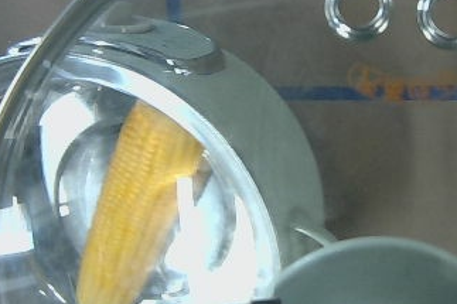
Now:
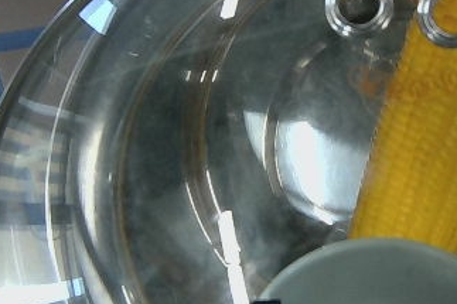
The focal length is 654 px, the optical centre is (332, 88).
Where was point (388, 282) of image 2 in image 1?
moved
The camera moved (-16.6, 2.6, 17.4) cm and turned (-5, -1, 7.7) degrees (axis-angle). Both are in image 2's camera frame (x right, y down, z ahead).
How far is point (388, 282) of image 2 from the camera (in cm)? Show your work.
In image 1: it moved, so can't triangulate
Depth ≈ 16.0 cm
